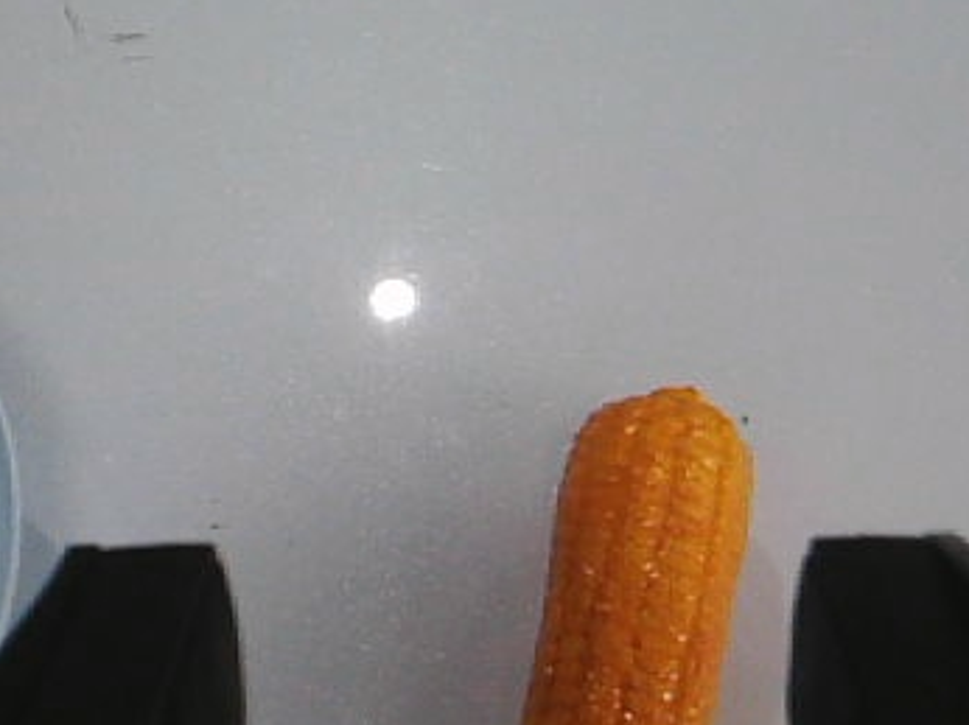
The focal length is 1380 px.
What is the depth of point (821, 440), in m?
0.36
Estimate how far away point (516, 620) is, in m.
0.34
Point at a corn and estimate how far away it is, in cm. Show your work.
Pixel: (653, 494)
Edges: (532, 670), (714, 701)
Size in pixels = sqrt((714 - 532)^2 + (701 - 670)^2) = 185 px
Real size: about 3.9 cm
Distance from the camera = focal length * real size / size in pixels = 1380 * 3.9 / 185 = 29.1 cm
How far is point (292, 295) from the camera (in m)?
0.40
